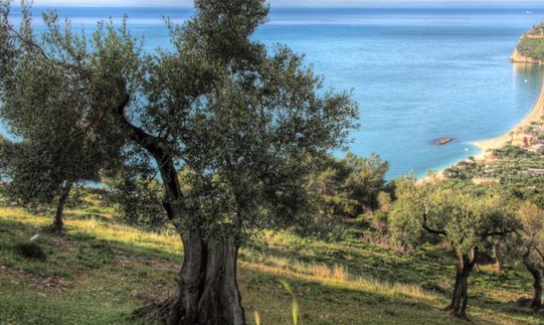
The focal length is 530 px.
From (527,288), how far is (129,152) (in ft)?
101

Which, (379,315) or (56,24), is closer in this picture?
(56,24)

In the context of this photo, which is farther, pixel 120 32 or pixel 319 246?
pixel 319 246

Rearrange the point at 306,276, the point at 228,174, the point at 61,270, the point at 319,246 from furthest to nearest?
the point at 319,246
the point at 306,276
the point at 61,270
the point at 228,174

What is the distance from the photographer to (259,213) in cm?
1127

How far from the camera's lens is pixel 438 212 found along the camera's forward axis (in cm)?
2325

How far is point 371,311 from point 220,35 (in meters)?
11.6

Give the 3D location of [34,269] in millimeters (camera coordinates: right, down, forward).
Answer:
(-7319, 3286, 16539)

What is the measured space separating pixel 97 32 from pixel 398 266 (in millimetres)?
25954

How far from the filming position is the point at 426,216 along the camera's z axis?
77.0 feet

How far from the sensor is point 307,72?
44.5 ft

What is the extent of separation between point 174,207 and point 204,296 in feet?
7.77

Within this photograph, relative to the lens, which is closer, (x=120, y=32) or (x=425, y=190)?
(x=120, y=32)

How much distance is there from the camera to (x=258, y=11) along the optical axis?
15047mm

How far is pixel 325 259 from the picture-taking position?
29806 millimetres

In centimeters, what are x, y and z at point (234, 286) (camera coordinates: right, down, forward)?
(-94, 314, 1349)

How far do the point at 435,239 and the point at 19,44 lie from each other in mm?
32468

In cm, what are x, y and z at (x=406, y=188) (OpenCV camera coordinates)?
(626, 121, 2441)

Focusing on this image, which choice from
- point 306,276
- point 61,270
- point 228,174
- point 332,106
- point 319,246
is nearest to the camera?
point 228,174

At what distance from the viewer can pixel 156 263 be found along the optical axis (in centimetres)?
2140

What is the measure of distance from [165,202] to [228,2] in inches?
230

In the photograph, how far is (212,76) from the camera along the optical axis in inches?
485

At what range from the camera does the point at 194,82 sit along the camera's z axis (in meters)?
12.0
